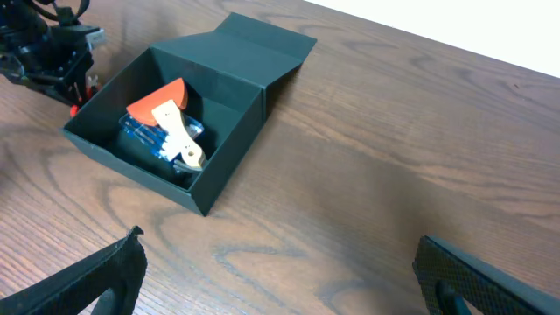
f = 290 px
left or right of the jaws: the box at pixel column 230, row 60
left
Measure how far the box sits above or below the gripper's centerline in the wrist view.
up 2.1 centimetres
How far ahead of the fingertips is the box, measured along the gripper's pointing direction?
~40.8 centimetres
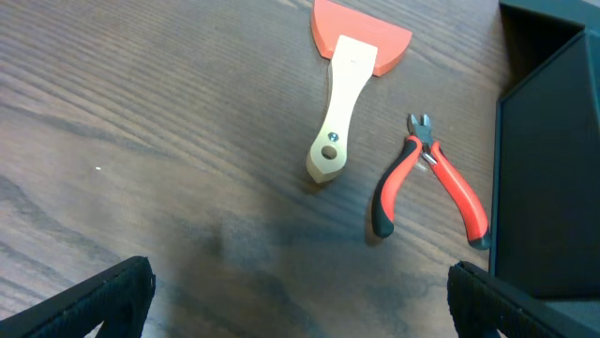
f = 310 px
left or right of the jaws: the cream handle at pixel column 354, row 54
right
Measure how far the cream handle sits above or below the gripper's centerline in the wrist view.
up 4.8 centimetres
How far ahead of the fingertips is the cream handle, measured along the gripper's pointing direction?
~18.7 centimetres
